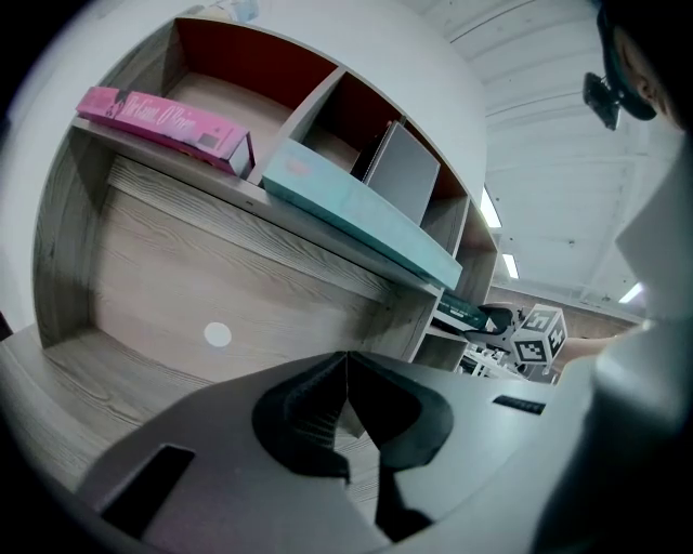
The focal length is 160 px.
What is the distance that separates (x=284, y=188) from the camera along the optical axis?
4.17 inches

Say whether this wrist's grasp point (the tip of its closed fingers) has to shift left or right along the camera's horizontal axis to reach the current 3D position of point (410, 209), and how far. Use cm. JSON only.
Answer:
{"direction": "right", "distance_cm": 6.6}

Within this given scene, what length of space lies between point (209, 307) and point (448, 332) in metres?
0.480

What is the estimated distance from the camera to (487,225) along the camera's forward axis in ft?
1.035

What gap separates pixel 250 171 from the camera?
0.473 feet

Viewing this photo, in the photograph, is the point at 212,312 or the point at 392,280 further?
the point at 392,280

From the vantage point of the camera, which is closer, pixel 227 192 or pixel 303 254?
pixel 227 192

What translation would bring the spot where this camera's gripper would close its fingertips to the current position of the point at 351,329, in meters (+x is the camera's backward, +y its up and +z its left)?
(-0.240, -0.066, -0.005)

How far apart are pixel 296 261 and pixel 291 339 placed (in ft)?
0.497

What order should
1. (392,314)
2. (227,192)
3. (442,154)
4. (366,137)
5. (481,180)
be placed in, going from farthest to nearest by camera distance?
(481,180) → (392,314) → (366,137) → (442,154) → (227,192)

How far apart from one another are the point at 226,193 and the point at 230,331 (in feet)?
0.741

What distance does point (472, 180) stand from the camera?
1.598ft

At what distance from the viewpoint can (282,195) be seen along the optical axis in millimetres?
122

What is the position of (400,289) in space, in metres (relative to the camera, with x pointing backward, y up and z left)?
(-0.337, -0.030, -0.116)

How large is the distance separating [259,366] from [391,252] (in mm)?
316

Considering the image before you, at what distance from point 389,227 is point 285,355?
11.79 inches

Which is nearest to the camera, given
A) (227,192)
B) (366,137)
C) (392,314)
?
(227,192)

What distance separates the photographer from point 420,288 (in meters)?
0.247

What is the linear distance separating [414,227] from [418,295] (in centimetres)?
18.1

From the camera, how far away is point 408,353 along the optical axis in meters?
0.264

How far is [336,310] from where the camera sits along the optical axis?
32.4 cm

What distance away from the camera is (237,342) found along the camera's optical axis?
0.252 meters

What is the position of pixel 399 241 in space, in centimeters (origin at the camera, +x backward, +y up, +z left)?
(-14.8, 3.2, -5.0)

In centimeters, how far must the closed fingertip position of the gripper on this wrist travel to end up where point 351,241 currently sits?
11.0

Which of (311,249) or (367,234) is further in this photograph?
(311,249)

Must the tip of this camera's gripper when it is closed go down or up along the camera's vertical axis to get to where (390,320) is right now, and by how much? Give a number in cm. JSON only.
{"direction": "down", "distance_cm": 4.1}

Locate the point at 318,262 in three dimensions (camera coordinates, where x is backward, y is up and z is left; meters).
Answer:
(-0.281, 0.023, 0.046)
